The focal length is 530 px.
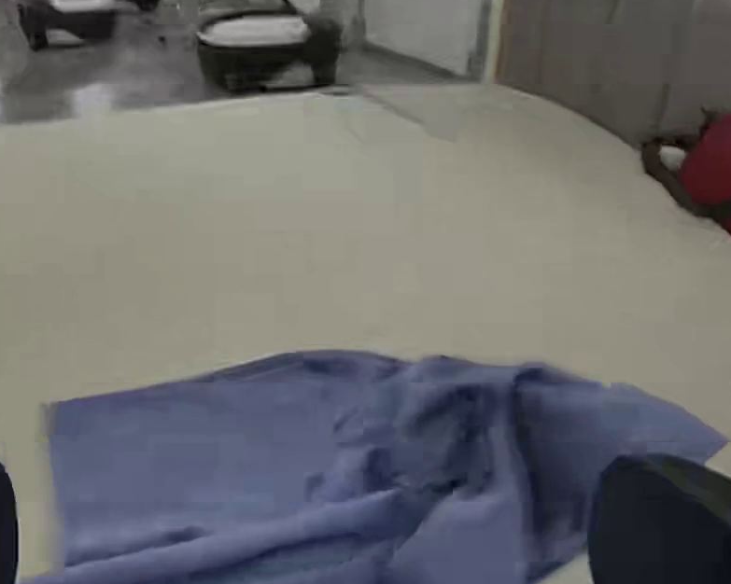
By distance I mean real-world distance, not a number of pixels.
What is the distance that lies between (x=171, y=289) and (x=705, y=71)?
0.957 m

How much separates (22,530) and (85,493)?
1.93 inches

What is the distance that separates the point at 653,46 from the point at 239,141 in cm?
81.4

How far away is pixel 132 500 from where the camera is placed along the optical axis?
305 mm

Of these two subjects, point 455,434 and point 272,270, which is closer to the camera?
point 455,434

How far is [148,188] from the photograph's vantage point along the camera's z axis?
64.1cm

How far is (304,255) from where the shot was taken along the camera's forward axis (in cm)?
55.3

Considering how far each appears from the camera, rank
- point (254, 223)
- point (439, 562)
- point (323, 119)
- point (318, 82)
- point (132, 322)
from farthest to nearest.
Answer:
1. point (318, 82)
2. point (323, 119)
3. point (254, 223)
4. point (132, 322)
5. point (439, 562)

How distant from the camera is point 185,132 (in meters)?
0.814

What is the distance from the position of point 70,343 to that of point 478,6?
2.819 meters

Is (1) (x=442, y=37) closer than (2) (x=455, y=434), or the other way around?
(2) (x=455, y=434)

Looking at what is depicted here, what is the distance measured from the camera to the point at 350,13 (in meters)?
3.307

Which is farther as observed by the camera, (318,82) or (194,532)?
(318,82)

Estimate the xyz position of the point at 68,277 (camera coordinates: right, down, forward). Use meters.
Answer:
(-0.294, -0.007, 0.475)

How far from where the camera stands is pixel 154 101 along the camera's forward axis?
7.863ft

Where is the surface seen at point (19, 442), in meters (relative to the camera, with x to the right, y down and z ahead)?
(-0.241, 0.118, 0.318)

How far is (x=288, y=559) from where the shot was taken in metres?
0.292

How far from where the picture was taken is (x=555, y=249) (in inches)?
24.19

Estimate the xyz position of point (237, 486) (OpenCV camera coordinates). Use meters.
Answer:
(-0.080, 0.129, 0.328)

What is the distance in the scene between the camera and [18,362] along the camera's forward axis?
37.8cm

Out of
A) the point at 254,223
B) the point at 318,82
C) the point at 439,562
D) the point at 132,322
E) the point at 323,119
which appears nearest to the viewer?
the point at 439,562

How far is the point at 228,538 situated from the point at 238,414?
0.346 feet

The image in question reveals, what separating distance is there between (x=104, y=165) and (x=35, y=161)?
0.407 feet
